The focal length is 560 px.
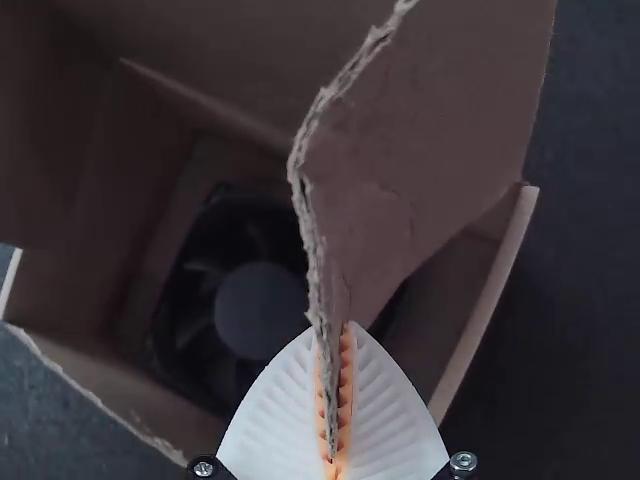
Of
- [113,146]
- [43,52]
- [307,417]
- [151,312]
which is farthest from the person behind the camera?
[151,312]

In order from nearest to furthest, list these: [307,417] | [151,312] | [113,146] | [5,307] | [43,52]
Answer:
[307,417] → [43,52] → [5,307] → [113,146] → [151,312]

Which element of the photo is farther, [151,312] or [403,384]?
[151,312]

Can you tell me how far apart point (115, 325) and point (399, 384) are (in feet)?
0.654

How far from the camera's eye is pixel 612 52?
0.241m

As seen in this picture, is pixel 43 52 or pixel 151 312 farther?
pixel 151 312

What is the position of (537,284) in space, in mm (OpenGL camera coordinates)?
(95, -15, -233)

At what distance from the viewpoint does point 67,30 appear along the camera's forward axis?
172mm

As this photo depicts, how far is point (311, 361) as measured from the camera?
0.448 ft

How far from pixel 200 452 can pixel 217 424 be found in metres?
0.044

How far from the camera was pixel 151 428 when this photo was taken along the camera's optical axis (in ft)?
0.582

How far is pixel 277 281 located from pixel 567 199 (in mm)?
138

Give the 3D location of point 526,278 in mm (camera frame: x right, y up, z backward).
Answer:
(90, -12, -235)

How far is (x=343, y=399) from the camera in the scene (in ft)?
0.405

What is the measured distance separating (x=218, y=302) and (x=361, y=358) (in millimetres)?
109

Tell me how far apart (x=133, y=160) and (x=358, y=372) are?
0.167 meters

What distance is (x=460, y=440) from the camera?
22.9 centimetres

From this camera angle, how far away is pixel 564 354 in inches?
8.81

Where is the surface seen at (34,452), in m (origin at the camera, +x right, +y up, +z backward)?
(-0.187, -0.128, -0.281)

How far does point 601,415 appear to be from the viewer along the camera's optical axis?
0.702 feet

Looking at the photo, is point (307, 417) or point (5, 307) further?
point (5, 307)

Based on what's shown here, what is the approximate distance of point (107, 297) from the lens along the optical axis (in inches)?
10.51

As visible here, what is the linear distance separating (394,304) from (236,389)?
7.9 cm
